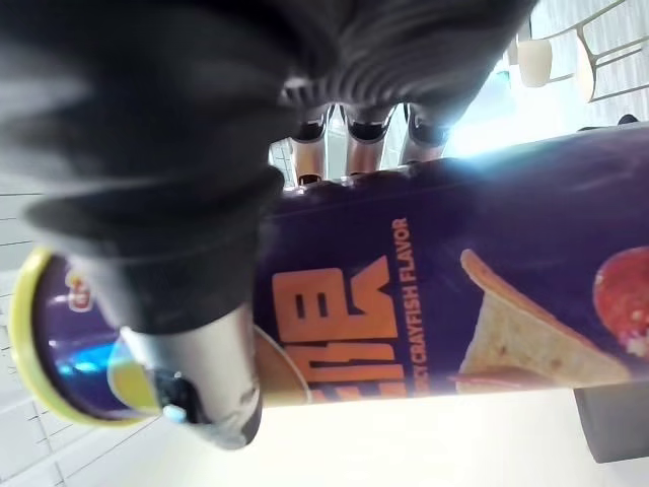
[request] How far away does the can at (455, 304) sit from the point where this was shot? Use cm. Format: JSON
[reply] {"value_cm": 8.3}
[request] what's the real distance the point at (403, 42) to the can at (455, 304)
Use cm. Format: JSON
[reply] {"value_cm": 6.3}
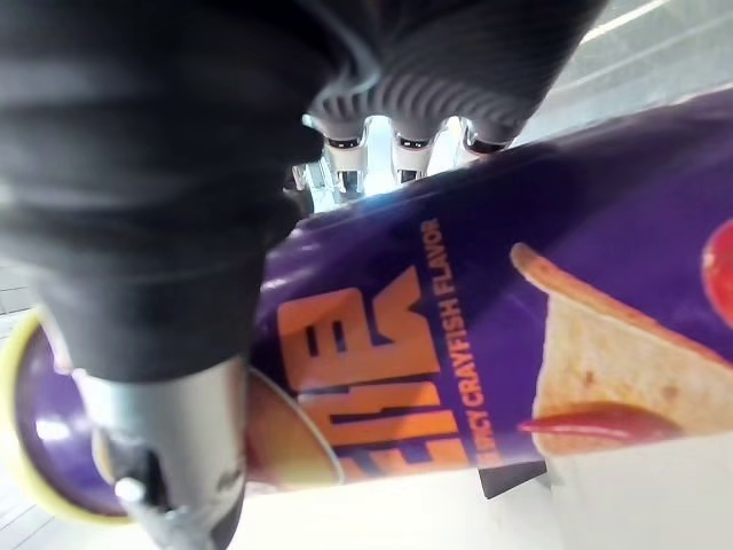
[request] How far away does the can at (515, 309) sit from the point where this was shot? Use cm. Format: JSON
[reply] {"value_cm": 7.8}
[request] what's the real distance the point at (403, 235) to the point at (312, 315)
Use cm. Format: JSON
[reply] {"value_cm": 3.0}
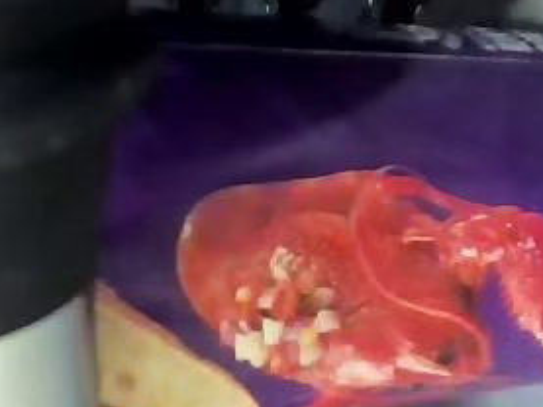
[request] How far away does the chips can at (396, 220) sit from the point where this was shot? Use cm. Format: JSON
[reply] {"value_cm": 9.3}
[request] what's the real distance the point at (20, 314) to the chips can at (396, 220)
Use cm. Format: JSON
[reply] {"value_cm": 5.7}
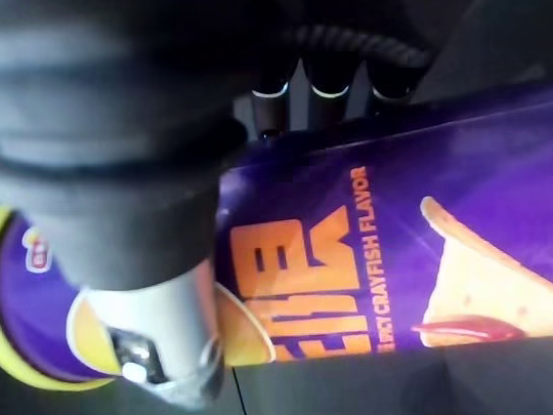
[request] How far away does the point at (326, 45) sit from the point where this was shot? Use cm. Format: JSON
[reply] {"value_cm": 6.9}
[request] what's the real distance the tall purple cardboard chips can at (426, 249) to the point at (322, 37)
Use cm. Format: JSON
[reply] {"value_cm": 5.8}
